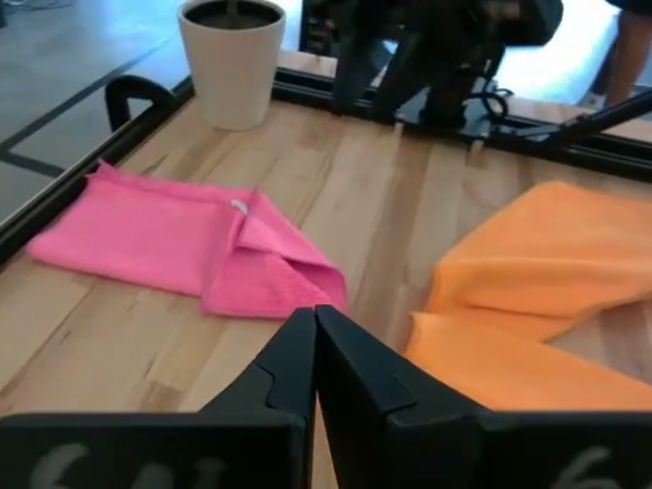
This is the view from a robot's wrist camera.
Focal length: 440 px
Check whether the orange towel at (497, 292) sits less than 190 mm away from the jaw tips.
No
Determine if the end effector, advanced 100 mm along its pointing direction, would still be short of the pink towel at (194, 239).
Yes
